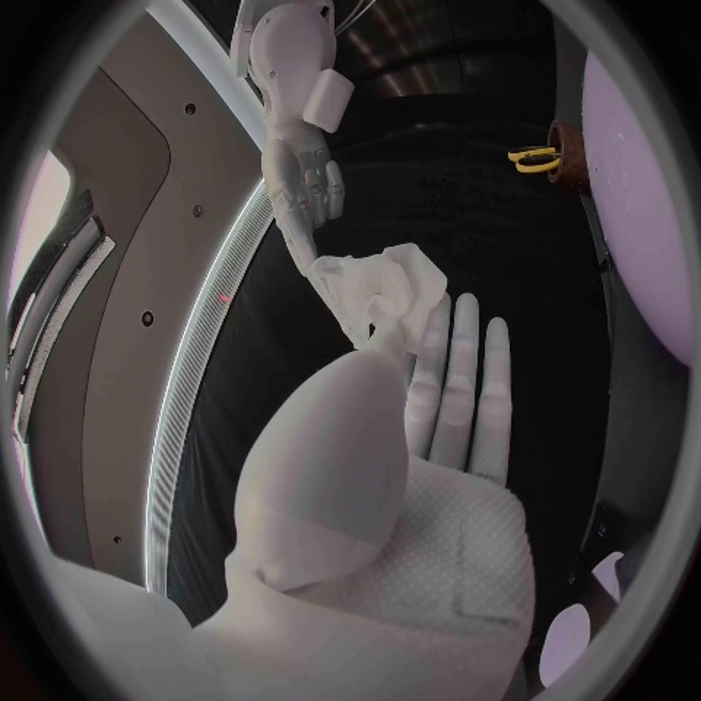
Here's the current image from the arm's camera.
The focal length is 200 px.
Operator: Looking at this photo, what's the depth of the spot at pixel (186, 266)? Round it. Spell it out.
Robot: Ninety-six centimetres.
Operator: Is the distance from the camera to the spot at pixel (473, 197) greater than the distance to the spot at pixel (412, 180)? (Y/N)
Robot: N.
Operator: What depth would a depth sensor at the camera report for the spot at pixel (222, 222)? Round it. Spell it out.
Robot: One hundred six centimetres.
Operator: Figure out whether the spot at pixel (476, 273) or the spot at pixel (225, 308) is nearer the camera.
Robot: The spot at pixel (476, 273).
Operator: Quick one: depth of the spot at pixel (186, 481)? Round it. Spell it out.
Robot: One hundred centimetres.
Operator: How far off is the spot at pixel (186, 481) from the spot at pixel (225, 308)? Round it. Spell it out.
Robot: One hundred six centimetres.
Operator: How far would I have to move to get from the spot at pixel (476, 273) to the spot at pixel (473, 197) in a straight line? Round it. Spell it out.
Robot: Thirty centimetres.
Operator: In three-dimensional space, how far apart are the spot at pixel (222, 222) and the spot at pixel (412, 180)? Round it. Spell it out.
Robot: One hundred nineteen centimetres.
